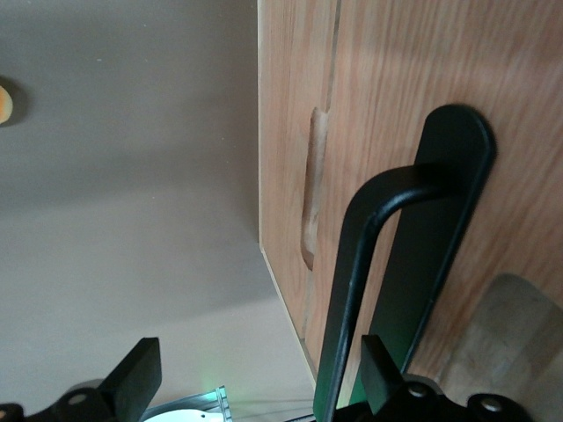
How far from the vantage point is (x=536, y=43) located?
0.269 feet

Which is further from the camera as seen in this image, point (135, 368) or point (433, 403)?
point (135, 368)

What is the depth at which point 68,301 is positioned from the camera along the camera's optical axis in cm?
41.0

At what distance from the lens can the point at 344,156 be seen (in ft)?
0.606

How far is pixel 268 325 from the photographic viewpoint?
546 mm

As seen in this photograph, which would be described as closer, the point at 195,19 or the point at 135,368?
the point at 135,368

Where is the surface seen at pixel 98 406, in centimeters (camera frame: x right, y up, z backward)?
(-5.3, -5.4, -9.7)

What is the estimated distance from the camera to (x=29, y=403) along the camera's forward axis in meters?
0.490

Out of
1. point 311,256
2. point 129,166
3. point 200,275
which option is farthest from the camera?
point 200,275

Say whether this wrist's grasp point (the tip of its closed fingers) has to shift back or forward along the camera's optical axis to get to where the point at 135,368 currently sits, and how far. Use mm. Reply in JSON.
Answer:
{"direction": "back", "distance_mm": 42}

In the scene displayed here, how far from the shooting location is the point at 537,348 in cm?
9.3

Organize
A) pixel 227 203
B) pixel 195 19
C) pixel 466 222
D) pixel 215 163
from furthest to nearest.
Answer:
1. pixel 227 203
2. pixel 215 163
3. pixel 195 19
4. pixel 466 222

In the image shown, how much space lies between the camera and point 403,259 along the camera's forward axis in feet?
0.453

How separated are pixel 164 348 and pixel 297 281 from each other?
314mm

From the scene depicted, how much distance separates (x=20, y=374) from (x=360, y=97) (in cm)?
55.2

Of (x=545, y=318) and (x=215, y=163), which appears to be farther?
(x=215, y=163)

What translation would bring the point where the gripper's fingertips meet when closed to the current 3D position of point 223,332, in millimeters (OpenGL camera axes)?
(-82, -127, -361)

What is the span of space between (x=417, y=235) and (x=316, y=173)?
109mm

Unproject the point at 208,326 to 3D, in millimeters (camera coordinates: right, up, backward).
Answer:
(-112, -165, -507)

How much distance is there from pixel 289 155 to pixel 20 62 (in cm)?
22.7

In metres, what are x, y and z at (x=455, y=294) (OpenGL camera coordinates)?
(0.060, -0.028, -0.119)

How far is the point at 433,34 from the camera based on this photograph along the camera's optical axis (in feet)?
0.370

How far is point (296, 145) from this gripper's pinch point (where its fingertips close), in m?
0.143

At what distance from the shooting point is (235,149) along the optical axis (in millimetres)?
365

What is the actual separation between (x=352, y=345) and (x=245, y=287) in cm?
29.6

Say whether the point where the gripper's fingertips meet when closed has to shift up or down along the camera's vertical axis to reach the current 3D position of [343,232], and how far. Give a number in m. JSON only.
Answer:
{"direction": "up", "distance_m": 0.047}

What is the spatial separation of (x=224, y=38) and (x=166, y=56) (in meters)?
0.054
